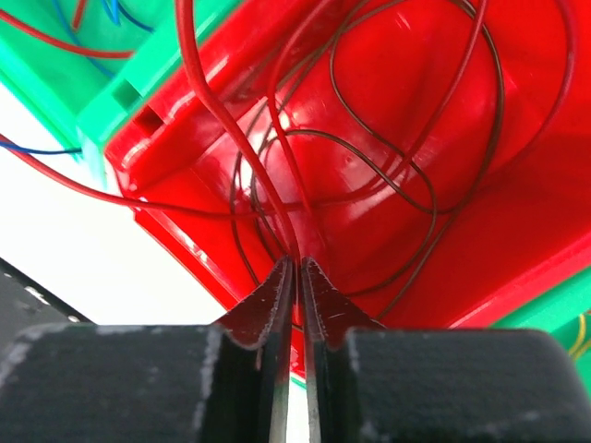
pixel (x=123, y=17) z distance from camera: 16 centimeters.
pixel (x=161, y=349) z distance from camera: 3 centimeters.
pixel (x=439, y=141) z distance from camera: 17 centimeters.
